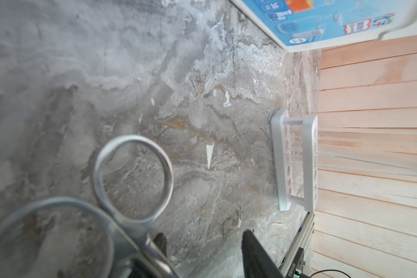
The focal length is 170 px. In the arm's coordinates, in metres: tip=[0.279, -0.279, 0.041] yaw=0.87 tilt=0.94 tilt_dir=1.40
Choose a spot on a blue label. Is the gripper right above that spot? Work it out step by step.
Blue label: pixel (317, 13)
Spot straight below the gripper: (169, 225)
Offset right in the picture ~ 0.096 m
Offset up in the picture ~ 0.142 m
Picture right, in the arm's axes = (cos(yaw), sin(yaw)) = (cos(0.87), sin(0.87)) = (0.645, 0.764)
Picture up, in the arm's axes = (-sin(yaw), cos(yaw)) = (-0.764, 0.645)
Move = offset right * picture right + offset up * picture up = 0.096 * (0.645, 0.764) + 0.142 * (-0.764, 0.645) = (-0.047, 0.165) m
New position = tip + move = (0.279, -0.279) + (-0.047, 0.165) = (0.232, -0.114) m
Length of the move = sqrt((-0.047)**2 + 0.165**2) = 0.172 m
Lined up (within 0.02 m)? 0.172 >= 0.02, so no
